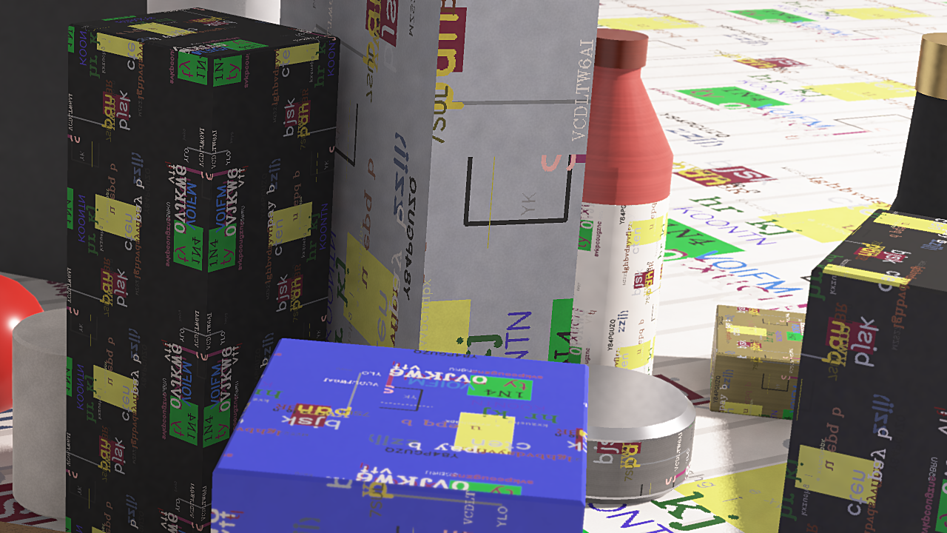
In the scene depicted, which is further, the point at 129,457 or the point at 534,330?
the point at 129,457

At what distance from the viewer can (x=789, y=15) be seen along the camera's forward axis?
83.24 inches

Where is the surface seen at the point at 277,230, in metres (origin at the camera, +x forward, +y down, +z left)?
(0.673, -0.013, 0.070)

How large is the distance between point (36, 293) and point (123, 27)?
0.387 meters

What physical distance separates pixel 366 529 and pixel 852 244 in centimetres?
17.8

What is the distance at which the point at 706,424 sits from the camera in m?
0.905

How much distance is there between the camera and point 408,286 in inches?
24.92

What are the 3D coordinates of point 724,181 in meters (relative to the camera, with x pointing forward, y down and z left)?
(1.364, -0.061, -0.181)

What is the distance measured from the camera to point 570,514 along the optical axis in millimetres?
350

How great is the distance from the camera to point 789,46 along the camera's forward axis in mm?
1922

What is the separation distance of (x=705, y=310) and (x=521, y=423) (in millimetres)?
699

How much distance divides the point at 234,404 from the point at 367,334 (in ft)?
0.176

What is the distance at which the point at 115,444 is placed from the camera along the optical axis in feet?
2.281

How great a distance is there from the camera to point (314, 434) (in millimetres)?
372

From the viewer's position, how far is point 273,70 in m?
0.651

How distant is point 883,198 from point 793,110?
11.11 inches

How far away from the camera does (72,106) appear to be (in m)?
0.673

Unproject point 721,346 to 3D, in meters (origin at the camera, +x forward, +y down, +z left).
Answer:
(0.923, 0.039, -0.121)

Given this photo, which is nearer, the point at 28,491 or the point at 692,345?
the point at 28,491

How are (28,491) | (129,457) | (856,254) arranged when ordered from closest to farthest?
(856,254) → (129,457) → (28,491)

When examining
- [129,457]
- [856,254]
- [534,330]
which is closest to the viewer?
[856,254]

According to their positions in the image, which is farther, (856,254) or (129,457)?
(129,457)

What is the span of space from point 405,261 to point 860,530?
0.705 feet
